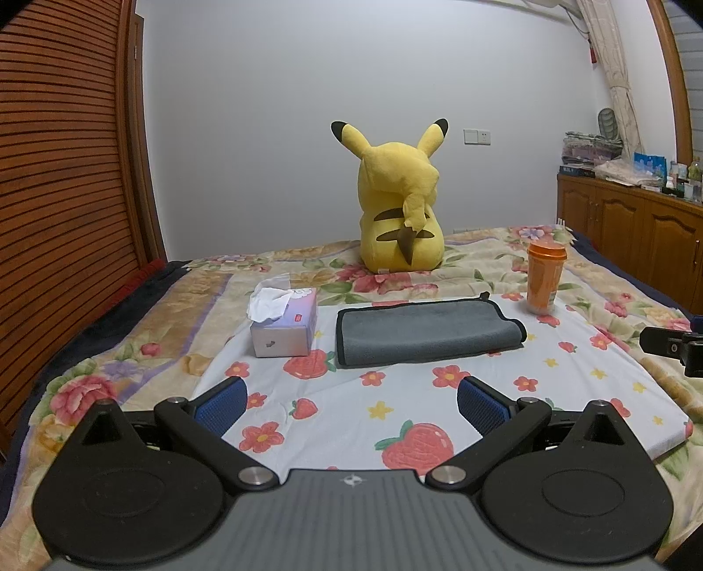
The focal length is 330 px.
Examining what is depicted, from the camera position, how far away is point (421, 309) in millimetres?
600

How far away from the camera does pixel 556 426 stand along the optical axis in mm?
84

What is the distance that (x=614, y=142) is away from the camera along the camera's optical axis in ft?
4.24

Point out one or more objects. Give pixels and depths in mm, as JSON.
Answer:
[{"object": "grey towel", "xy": [424, 327], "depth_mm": 534}, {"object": "tissue box", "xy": [286, 327], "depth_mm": 485}, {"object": "strawberry-print cloth", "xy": [396, 404], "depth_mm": 388}]

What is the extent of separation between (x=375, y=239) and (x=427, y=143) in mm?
348

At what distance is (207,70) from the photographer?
138.4cm

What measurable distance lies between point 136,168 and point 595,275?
139.5 centimetres

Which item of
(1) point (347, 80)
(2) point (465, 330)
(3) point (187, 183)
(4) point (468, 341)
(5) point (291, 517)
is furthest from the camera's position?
(3) point (187, 183)

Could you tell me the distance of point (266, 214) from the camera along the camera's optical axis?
177.2 centimetres

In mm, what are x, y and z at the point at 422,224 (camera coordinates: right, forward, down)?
(168, 799, -203)

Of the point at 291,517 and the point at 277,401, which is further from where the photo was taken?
the point at 277,401

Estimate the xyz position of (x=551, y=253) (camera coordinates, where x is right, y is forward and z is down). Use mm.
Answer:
(354, 508, -92)

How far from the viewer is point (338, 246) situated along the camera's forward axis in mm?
1085

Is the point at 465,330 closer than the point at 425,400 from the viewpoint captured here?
No

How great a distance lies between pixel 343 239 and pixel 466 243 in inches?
36.33

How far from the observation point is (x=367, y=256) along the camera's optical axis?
891 millimetres

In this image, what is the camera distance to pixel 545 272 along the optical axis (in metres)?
0.53

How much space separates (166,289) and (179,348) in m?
0.30
